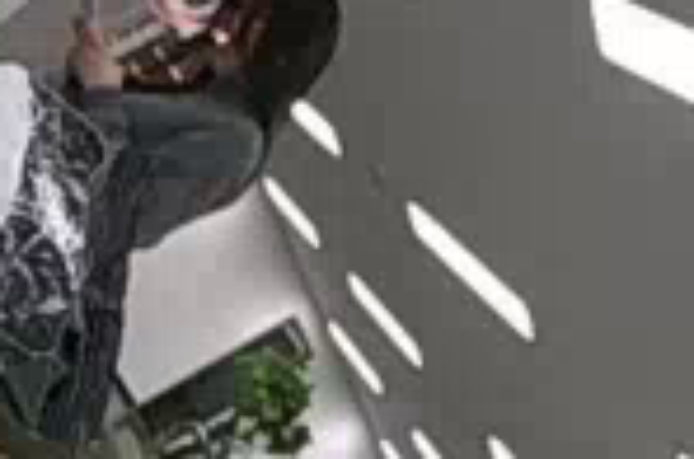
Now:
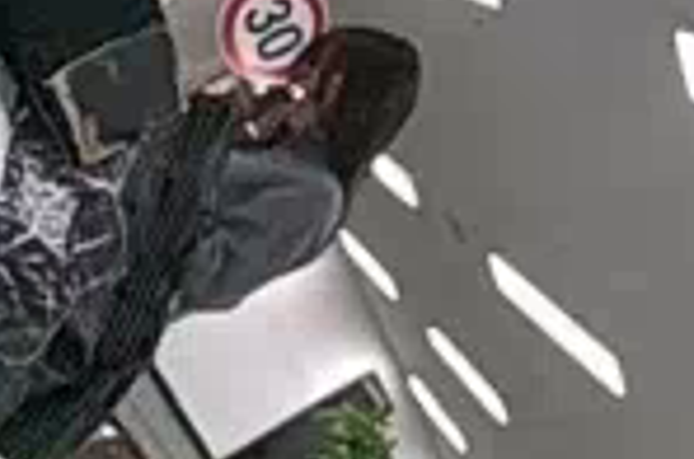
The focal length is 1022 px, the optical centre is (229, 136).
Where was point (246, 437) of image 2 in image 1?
[167, 381]
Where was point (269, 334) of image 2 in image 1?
[190, 275]
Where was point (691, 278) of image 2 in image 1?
[597, 227]
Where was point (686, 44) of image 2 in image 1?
[600, 2]
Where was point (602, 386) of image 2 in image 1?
[514, 332]
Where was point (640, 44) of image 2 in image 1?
[555, 0]
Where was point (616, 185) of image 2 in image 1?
[529, 136]
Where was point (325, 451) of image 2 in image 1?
[246, 395]
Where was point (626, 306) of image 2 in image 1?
[535, 254]
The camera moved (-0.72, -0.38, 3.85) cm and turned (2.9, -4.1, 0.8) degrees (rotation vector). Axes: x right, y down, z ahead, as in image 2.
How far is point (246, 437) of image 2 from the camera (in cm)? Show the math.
Same point in image 1: (167, 381)
Lens distortion: small
Without the rotation = (167, 381) rotated by (-2.9, 4.1, -0.8) degrees = (244, 436)
Parallax in x = 244 - 246 = -2 px, too small to triangulate
Depth ≈ 770.2 cm
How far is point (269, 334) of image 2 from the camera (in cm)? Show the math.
Same point in image 1: (190, 275)
Lens distortion: small
Without the rotation = (190, 275) rotated by (-2.9, 4.1, -0.8) degrees = (265, 328)
Parallax in y = 328 - 334 = -6 px, too small to triangulate
Depth ≈ 778.2 cm
